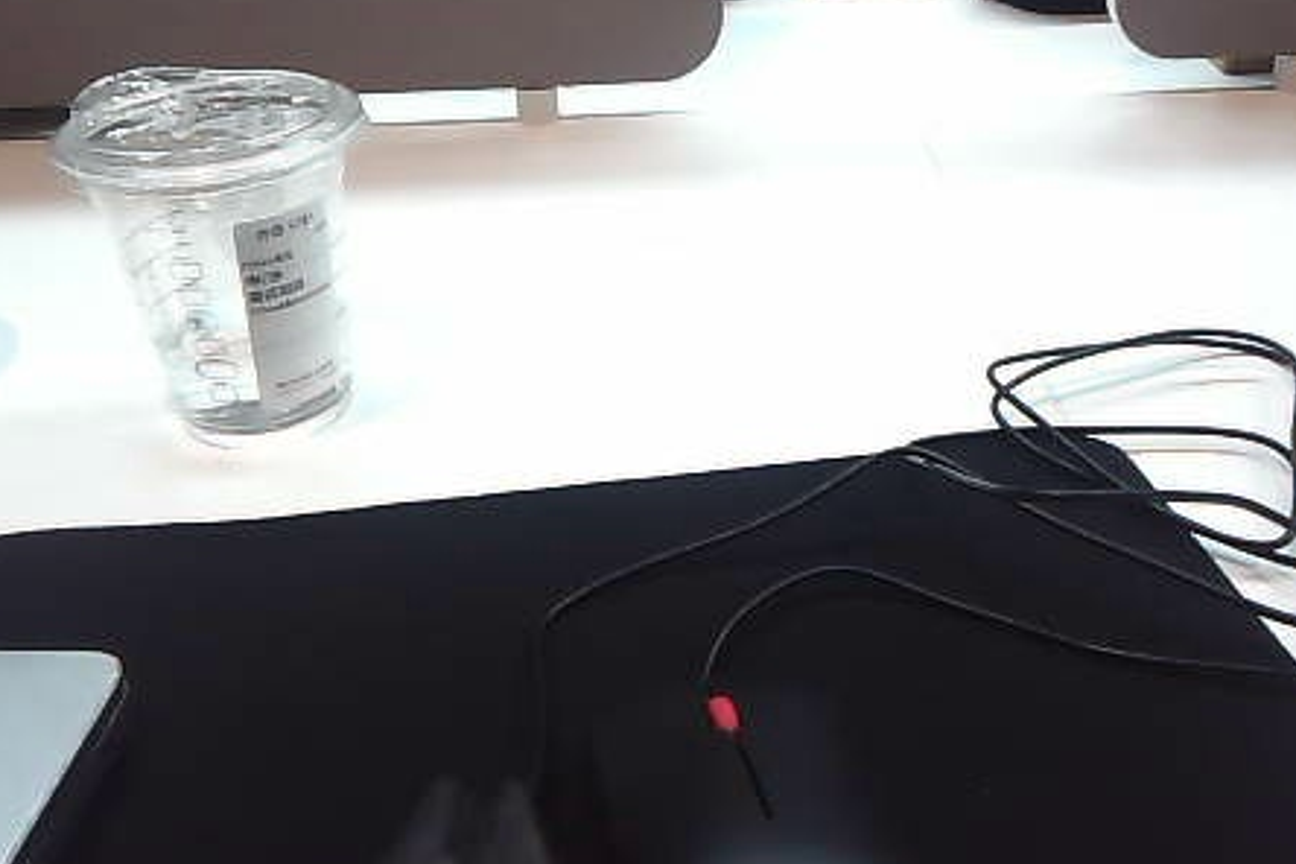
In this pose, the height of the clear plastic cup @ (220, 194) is 11 centimeters.
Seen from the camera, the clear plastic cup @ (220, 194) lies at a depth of 38 centimeters.
